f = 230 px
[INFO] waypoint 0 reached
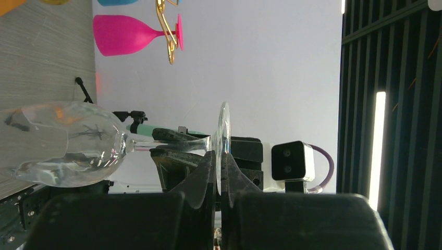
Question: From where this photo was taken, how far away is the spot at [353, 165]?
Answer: Relative to the camera, the spot at [353, 165] sits at a depth of 263.7cm.

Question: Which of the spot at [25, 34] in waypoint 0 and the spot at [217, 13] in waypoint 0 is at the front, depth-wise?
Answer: Out of the spot at [25, 34] in waypoint 0 and the spot at [217, 13] in waypoint 0, closest to the camera is the spot at [25, 34] in waypoint 0.

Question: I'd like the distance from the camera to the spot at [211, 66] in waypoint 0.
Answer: From the lens, the spot at [211, 66] in waypoint 0 is about 85.2cm away.

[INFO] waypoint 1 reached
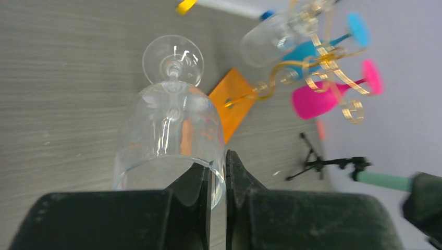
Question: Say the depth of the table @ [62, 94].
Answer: The table @ [62, 94] lies at roughly 44.0cm from the camera.

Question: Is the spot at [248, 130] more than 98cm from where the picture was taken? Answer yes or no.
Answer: no

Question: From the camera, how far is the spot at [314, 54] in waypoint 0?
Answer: The spot at [314, 54] in waypoint 0 has a depth from the camera of 85.9cm.

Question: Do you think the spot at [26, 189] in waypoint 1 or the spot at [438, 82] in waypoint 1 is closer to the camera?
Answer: Comparing how far the spot at [26, 189] in waypoint 1 and the spot at [438, 82] in waypoint 1 are from the camera, the nearer is the spot at [26, 189] in waypoint 1.

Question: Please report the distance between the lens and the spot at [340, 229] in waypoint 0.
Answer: The range from the camera to the spot at [340, 229] in waypoint 0 is 3.1cm.

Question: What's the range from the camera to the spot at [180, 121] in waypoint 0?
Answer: From where the picture was taken, the spot at [180, 121] in waypoint 0 is about 86.9cm away.

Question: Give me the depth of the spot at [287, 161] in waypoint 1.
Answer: Relative to the camera, the spot at [287, 161] in waypoint 1 sits at a depth of 74.9cm.

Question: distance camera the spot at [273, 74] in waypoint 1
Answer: From where the picture was taken, the spot at [273, 74] in waypoint 1 is about 49.6cm away.

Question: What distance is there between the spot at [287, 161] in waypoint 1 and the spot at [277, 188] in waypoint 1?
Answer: The 3D distance between the spot at [287, 161] in waypoint 1 and the spot at [277, 188] in waypoint 1 comes to 10.3cm.

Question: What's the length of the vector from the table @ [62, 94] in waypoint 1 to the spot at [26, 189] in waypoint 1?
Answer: Taking depth into account, the table @ [62, 94] in waypoint 1 and the spot at [26, 189] in waypoint 1 are 18.3cm apart.

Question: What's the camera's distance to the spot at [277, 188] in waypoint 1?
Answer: The camera sees the spot at [277, 188] in waypoint 1 at a depth of 69.9cm.

